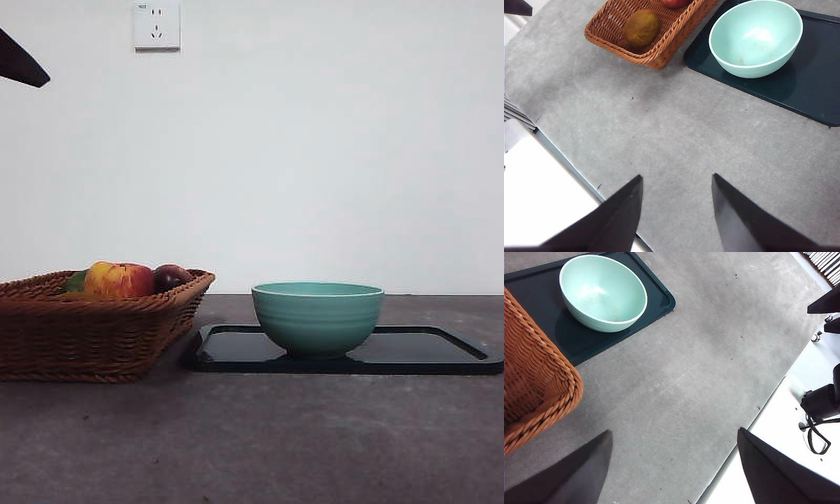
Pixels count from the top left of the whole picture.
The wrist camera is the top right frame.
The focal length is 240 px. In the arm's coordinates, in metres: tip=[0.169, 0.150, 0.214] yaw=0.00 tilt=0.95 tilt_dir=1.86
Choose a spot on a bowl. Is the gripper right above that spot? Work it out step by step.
Bowl: pixel (755, 37)
Spot straight below the gripper: (735, 228)
Gap right in the image: about 0.066 m
Gap up in the image: about 0.271 m
Image right, in the arm's axes = (cos(yaw), sin(yaw)) = (cos(0.00), sin(0.00)) = (1.000, 0.000)
Image up, in the arm's axes = (-sin(yaw), cos(yaw)) = (0.000, 1.000)
Move = gap right * image right + gap up * image up = 0.066 * (1.000, 0.000) + 0.271 * (0.000, 1.000) = (0.066, 0.271) m
Target = tip + move = (0.169, 0.150) + (0.066, 0.271) = (0.235, 0.421) m
Length of the move = sqrt(0.066^2 + 0.271^2) = 0.279 m
Lined up (within 0.02 m)? 0.279 >= 0.02, so no
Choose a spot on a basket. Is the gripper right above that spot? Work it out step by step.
Basket: pixel (656, 55)
Spot straight below the gripper: (735, 228)
Gap right in the image: about -0.081 m
Gap up in the image: about 0.238 m
Image right, in the arm's axes = (cos(yaw), sin(yaw)) = (cos(0.00), sin(0.00)) = (1.000, 0.000)
Image up, in the arm's axes = (-sin(yaw), cos(yaw)) = (0.000, 1.000)
Move = gap right * image right + gap up * image up = -0.081 * (1.000, 0.000) + 0.238 * (0.000, 1.000) = (-0.081, 0.238) m
Target = tip + move = (0.169, 0.150) + (-0.081, 0.238) = (0.088, 0.388) m
Length of the move = sqrt((-0.081)^2 + 0.238^2) = 0.251 m
Lined up (within 0.02 m)? 0.251 >= 0.02, so no
